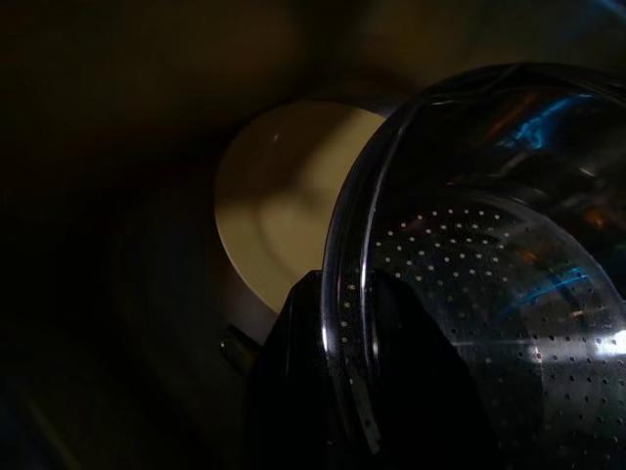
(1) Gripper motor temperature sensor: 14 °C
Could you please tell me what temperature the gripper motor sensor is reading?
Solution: 14 °C
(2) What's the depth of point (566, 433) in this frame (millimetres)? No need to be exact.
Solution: About 158 millimetres
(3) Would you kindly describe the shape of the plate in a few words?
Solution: Round and shallow
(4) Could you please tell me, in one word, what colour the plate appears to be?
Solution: Yellow
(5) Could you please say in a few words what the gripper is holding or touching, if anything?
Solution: The rim of a metal colander
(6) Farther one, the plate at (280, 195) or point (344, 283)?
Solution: The plate at (280, 195)
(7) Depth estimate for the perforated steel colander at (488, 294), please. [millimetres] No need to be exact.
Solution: About 172 millimetres
